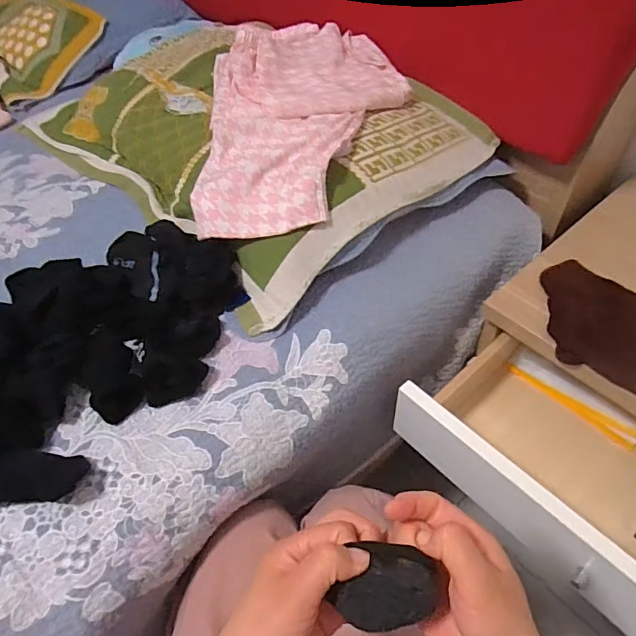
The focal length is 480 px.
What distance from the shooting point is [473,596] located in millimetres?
275

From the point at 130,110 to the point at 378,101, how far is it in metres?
0.41

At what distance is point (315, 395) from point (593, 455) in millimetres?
361

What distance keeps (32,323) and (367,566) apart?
0.45 metres

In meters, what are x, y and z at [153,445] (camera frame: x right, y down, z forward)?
(-0.167, 0.130, 0.493)

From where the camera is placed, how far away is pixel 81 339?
54.4 cm

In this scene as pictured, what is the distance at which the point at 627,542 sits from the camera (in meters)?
0.54

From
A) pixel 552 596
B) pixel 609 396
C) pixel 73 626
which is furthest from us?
pixel 552 596

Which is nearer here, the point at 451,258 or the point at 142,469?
the point at 142,469

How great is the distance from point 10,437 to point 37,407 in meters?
0.04

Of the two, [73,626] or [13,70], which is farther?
[13,70]

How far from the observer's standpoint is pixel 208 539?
0.51 m

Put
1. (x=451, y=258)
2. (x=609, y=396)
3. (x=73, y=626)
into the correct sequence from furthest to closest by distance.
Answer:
(x=451, y=258)
(x=609, y=396)
(x=73, y=626)

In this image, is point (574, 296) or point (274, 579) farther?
point (574, 296)

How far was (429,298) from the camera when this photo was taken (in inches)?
23.23

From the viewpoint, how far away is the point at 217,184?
1.908 feet

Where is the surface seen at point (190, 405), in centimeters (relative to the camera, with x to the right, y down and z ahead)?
(-13.6, 9.4, 51.8)

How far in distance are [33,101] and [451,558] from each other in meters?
1.08

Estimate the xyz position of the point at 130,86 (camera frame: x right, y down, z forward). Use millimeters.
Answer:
(-311, -384, 804)

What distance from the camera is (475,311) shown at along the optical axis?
2.195 feet

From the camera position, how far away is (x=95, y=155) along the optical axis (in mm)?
831

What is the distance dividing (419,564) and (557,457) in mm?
405

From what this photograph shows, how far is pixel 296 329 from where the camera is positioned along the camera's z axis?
1.868 feet
